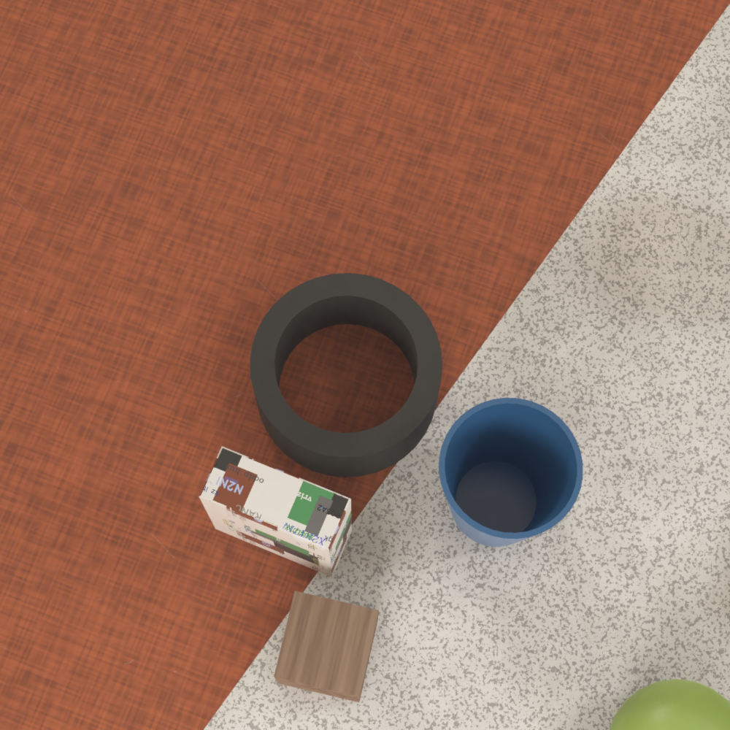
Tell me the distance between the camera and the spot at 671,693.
0.71m
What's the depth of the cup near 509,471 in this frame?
0.79m
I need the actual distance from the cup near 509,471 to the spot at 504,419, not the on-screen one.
0.06m
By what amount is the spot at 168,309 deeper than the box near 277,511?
0.12m
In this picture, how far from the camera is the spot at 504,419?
0.74m
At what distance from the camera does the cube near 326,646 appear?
0.73m
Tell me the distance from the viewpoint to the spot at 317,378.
0.81m
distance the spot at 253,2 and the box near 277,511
0.34m
